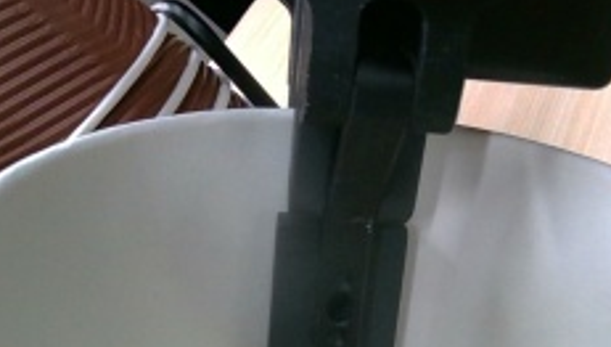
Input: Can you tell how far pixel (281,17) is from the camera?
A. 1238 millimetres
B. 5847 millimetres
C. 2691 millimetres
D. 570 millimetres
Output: D.
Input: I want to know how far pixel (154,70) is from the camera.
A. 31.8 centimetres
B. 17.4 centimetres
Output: B.
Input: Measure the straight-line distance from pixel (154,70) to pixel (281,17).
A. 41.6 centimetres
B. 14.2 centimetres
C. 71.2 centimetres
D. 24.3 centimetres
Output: A.
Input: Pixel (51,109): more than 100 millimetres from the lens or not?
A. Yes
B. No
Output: A.
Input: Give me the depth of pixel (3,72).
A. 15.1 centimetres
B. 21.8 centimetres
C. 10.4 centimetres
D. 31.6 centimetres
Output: A.
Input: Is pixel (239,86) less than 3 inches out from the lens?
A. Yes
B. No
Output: B.
